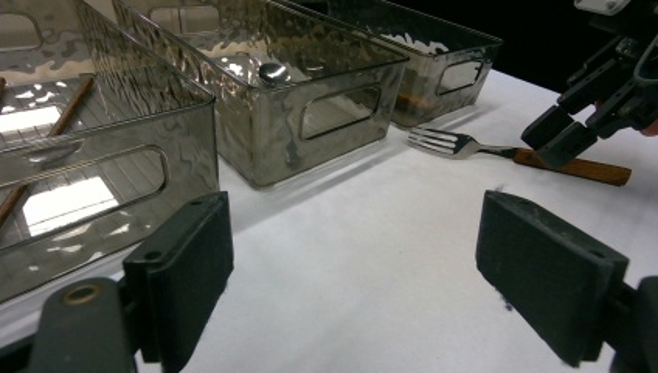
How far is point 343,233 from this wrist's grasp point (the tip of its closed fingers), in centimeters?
10.9

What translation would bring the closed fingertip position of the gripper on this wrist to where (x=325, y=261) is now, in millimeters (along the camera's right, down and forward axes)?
(-12, 37, 87)

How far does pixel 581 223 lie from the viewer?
261 mm

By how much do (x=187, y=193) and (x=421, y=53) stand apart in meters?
0.229

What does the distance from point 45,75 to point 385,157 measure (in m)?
0.340

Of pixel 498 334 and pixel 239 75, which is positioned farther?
pixel 239 75

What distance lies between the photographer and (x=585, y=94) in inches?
11.52

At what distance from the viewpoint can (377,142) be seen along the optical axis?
318mm

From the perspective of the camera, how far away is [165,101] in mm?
232

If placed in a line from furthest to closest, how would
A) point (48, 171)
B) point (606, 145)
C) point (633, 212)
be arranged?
point (606, 145) → point (633, 212) → point (48, 171)

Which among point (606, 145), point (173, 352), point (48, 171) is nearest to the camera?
point (173, 352)

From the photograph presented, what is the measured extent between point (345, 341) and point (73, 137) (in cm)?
15.0

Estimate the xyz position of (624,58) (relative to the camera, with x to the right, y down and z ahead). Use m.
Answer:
(0.238, -0.103, 0.269)

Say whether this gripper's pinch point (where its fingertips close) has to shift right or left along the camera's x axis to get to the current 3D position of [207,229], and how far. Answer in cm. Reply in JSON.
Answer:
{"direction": "left", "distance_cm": 3.9}

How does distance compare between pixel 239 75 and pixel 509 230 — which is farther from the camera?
pixel 239 75

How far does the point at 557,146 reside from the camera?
0.916 feet

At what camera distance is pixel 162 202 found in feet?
0.612

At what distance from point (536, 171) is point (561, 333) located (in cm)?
28.5

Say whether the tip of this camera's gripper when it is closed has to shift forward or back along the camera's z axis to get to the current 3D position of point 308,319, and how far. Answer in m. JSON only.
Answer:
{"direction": "forward", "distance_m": 0.057}

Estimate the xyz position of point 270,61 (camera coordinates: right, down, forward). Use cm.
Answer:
(-7.6, -16.4, 43.9)

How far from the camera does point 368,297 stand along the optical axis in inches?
7.28

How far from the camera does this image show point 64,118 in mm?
272

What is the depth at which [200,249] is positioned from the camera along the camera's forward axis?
0.079 meters

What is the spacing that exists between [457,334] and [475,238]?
0.261 ft

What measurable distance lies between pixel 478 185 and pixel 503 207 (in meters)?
0.212

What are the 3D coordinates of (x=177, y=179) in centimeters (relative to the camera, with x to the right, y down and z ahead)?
(-8.4, -0.4, 18.6)

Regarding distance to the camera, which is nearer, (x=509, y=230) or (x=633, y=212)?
(x=509, y=230)
